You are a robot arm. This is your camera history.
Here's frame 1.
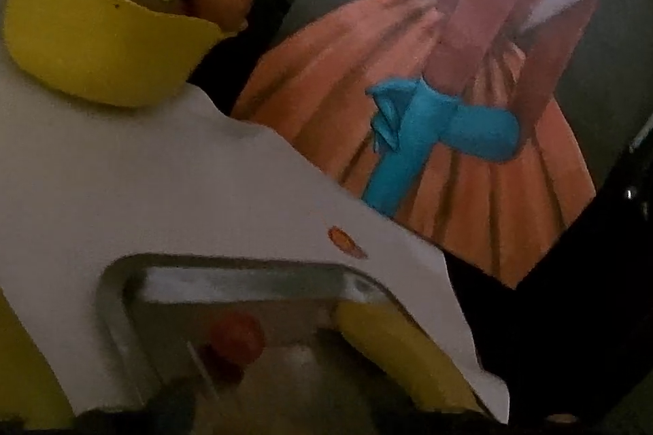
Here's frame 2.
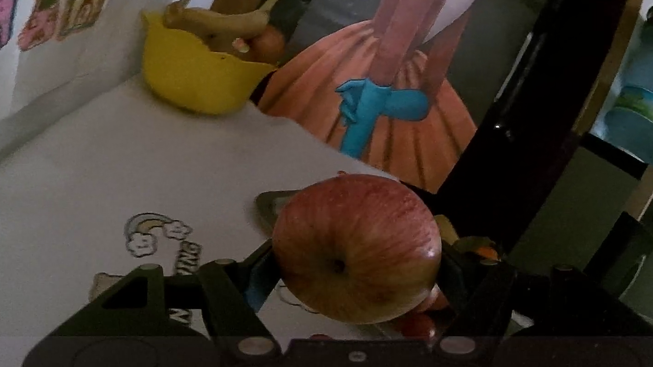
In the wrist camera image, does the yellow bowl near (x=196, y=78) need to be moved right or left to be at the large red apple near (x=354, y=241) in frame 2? right
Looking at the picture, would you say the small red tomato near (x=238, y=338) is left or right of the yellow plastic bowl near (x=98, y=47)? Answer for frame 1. right
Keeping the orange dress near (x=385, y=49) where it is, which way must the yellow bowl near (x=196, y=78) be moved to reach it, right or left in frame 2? right
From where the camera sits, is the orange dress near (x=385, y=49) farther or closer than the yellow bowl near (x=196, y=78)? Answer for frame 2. farther
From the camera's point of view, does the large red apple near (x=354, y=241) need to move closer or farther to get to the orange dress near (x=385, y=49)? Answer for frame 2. farther
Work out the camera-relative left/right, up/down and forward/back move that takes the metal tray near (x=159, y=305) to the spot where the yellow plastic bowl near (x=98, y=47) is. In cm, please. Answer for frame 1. 6.9 centimeters left; 17.4 centimeters up; 7.2 centimeters forward
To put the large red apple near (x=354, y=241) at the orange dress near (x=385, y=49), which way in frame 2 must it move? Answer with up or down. up
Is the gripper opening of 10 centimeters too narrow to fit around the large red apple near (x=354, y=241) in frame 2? no
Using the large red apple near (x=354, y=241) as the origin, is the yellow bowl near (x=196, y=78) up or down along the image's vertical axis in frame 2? up
